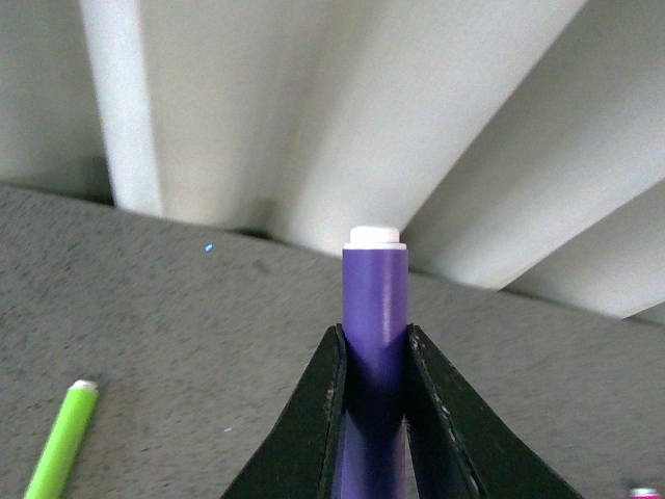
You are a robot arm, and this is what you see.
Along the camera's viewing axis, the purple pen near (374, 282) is 91 mm out.
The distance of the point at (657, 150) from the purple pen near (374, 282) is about 241 mm.
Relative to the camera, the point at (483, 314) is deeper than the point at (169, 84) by 142 mm.
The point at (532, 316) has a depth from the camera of 375 mm.
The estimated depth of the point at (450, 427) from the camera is 67 mm.
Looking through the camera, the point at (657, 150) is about 238 mm away.
